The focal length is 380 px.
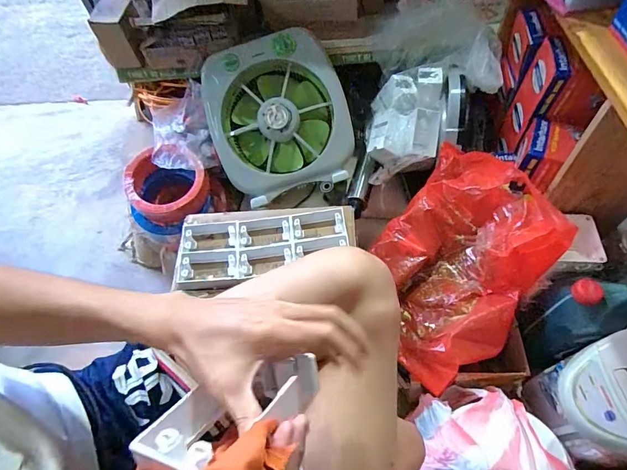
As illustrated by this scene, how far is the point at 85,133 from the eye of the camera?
170.1 cm

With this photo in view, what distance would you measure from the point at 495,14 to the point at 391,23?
30.5cm

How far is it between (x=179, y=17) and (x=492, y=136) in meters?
0.843

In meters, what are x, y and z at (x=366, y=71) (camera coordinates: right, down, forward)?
(0.154, -0.471, 1.088)

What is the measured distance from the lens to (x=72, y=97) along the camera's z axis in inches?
74.92

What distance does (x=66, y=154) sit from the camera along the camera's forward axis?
1626 mm

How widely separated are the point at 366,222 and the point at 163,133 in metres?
0.609

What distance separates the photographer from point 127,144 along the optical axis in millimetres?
1595

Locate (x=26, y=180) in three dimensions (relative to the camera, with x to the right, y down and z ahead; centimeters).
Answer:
(-112.0, -21.3, 156.1)

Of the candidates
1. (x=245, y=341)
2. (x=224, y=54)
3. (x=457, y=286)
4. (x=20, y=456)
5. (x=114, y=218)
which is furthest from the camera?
(x=114, y=218)

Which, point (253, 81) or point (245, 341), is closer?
point (245, 341)

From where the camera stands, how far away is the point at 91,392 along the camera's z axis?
1.479ft

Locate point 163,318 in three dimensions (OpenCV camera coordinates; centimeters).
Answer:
(-12.4, 6.9, 32.4)

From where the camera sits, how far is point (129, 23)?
3.240ft

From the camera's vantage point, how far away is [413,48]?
101.0 cm

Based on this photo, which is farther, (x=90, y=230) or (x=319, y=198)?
(x=90, y=230)

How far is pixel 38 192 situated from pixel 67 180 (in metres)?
0.120

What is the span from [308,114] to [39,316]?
0.823m

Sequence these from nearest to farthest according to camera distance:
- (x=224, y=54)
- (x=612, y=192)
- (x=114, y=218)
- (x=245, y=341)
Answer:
(x=245, y=341) → (x=612, y=192) → (x=224, y=54) → (x=114, y=218)

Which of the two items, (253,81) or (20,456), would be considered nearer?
(20,456)

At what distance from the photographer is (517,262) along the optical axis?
0.726 m

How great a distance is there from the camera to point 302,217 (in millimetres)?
889

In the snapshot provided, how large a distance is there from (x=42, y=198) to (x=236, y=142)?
901 mm
